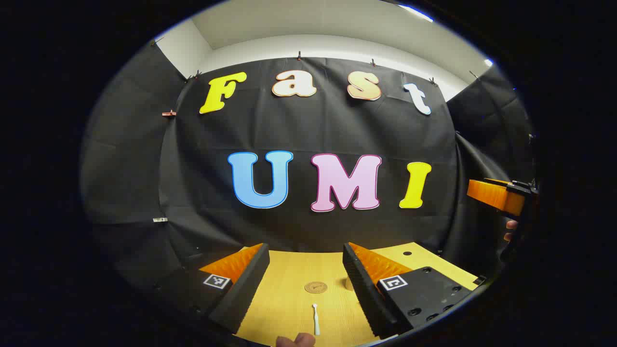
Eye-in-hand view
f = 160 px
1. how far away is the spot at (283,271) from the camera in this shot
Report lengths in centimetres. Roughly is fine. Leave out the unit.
60
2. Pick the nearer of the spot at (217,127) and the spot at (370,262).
spot at (370,262)
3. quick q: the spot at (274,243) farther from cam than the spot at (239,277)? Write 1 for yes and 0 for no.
1
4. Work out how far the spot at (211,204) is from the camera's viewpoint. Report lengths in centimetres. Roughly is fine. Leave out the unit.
71
